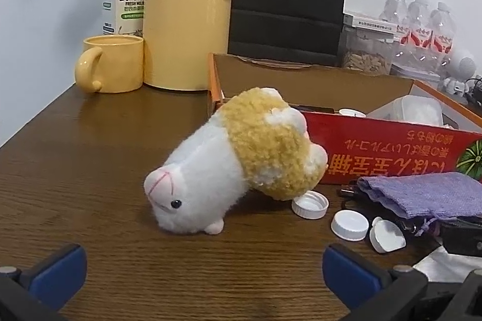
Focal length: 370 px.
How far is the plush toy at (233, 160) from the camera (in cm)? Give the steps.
True span ≈ 11.1 cm
Edges: (148, 200), (306, 128)
Apparent span = sqrt((306 - 148)^2 + (200 - 128)^2) = 174 px
Distance = focal length * true span / apparent span = 370 * 11.1 / 174 = 23.6 cm
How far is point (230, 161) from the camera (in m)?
0.231
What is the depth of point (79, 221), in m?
0.263
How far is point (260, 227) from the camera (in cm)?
27.2
